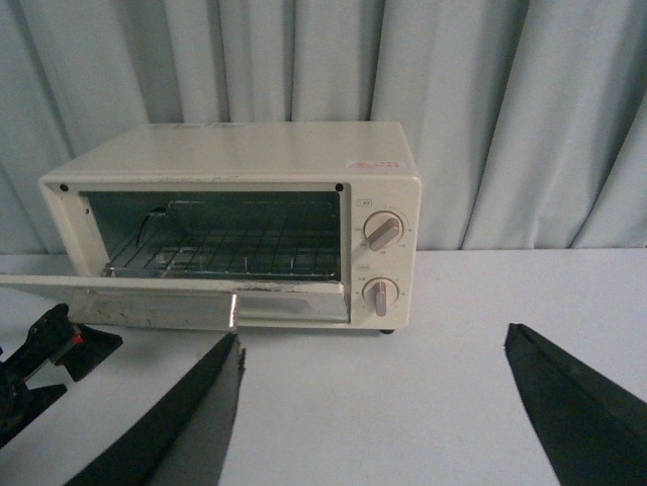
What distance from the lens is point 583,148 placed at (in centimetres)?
53.1

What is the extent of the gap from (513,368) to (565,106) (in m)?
0.51

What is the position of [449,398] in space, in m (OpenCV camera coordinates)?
(0.123, 0.148, 0.394)

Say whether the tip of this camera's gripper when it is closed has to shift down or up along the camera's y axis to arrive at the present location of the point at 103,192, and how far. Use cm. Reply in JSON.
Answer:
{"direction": "up", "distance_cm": 8.0}

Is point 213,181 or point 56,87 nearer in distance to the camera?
point 213,181

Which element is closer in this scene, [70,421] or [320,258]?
[70,421]

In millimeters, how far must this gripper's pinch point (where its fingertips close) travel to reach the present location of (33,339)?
301

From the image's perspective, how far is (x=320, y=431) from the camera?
36.7 centimetres

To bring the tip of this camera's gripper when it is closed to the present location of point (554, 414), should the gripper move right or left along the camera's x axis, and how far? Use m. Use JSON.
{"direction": "right", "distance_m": 0.039}

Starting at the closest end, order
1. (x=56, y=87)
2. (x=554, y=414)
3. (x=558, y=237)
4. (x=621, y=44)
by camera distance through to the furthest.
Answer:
(x=554, y=414) < (x=621, y=44) < (x=56, y=87) < (x=558, y=237)

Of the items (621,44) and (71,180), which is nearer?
(71,180)

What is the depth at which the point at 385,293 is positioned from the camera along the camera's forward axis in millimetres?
391

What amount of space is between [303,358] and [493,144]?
0.37 metres

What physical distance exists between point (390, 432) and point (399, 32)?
0.42 metres

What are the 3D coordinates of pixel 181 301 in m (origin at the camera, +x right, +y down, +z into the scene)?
(-0.106, 0.039, 0.298)

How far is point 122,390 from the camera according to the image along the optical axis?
0.41 metres

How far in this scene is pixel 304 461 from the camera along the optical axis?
344 mm

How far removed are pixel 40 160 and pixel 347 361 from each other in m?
0.51

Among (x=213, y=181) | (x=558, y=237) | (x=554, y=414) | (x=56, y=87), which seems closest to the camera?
(x=554, y=414)

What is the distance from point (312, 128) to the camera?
1.610 feet

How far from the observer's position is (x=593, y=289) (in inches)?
21.03

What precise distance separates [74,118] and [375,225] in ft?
1.42

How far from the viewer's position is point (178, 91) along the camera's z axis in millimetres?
527

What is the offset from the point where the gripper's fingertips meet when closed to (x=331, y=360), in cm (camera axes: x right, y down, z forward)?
(-0.1, 10.1, 33.9)

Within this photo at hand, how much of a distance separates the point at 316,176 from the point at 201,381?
11.24 inches

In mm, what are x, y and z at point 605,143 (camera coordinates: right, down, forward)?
(372, -139, 529)

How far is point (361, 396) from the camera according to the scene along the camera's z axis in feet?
1.31
